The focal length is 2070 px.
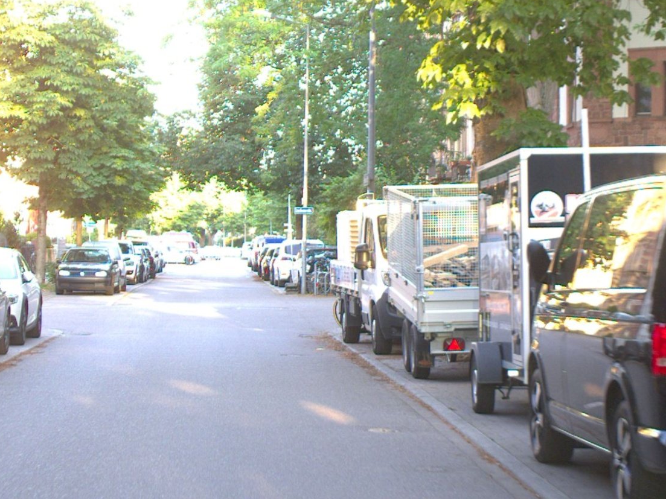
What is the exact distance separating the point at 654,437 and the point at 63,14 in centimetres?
5395

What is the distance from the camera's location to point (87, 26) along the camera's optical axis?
6333 cm

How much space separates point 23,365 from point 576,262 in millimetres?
12838

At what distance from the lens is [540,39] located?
24673 millimetres

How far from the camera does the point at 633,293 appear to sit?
1180 centimetres

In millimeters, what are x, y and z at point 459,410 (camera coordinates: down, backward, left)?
(1463, -18995, -1153)

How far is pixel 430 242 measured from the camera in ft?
74.8

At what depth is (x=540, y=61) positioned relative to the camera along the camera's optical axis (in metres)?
26.3

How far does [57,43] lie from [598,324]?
5196 centimetres

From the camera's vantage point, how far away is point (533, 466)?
14.5 meters

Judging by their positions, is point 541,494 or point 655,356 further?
point 541,494

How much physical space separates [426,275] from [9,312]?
6201 mm

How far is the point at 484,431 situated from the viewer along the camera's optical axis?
1697 centimetres

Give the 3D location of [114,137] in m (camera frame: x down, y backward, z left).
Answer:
(-3.47, -64.63, 6.85)

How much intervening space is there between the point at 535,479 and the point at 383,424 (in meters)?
3.94

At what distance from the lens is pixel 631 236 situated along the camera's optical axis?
12.1m

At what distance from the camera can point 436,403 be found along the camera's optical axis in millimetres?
20098

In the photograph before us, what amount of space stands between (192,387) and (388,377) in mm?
3427

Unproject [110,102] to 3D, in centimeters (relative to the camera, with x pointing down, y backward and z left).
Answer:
(-466, -6603, 712)
